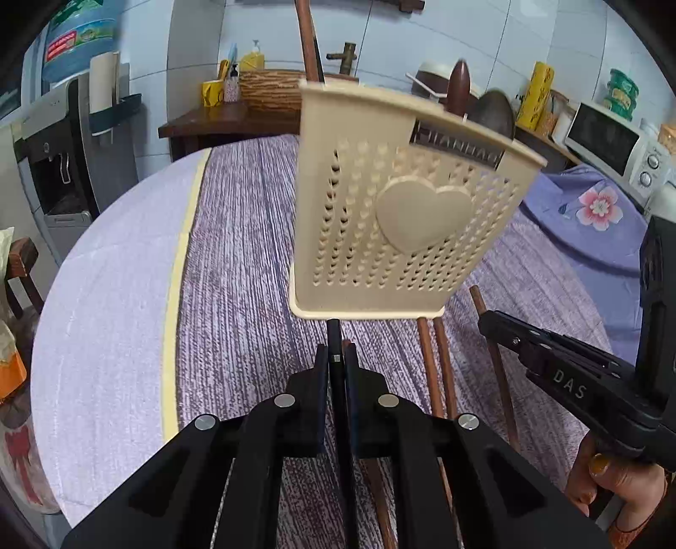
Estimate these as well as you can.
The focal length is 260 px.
### Hey, which is nearer the camera, the surface at (129, 376) or the surface at (312, 66)? Reply in plain English.
Comparing the surface at (129, 376) and the surface at (312, 66), the smaller distance from the camera belongs to the surface at (312, 66).

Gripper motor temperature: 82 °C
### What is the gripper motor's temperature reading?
The gripper motor temperature is 82 °C.

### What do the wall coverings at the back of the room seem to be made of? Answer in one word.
Tile

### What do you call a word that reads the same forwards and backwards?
A palindrome

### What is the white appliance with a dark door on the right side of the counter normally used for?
It is a microwave, used for heating food.

### Which has the larger distance to the camera, the surface at (513, 173) or the surface at (487, 128)? Reply in plain English.
Comparing the surface at (487, 128) and the surface at (513, 173), the more distant object is the surface at (487, 128).

### I'm wondering how far the beige perforated utensil holder @ (406, 211) is from the surface at (278, 228). Reply in plain English.
The Euclidean distance from the surface at (278, 228) to the beige perforated utensil holder @ (406, 211) measures 164 millimetres.

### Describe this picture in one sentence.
A black gripper is reaching over a table with a striped cloth, where a beige perforated basket with a heart on it stands near several chopsticks, with a kitchen counter behind.

